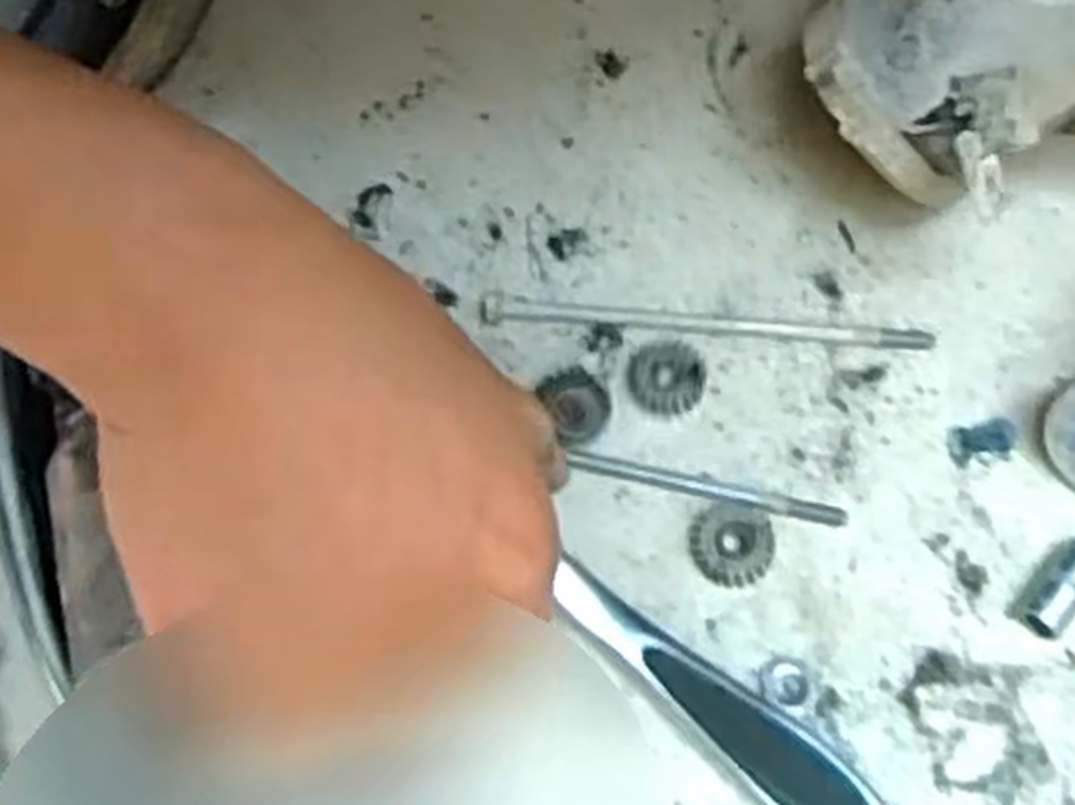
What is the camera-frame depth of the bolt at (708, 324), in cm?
37.9
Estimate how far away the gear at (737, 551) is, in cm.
34.8
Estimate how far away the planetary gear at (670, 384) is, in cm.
37.0
